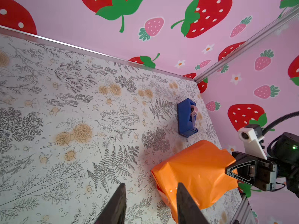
Counting only the direction the gripper points, the parcel near (196,170) is ahead of the jaw tips by 15.8 cm.
The side-to-side move that centers the gripper on the parcel near (196,170) is 10.6 cm right.
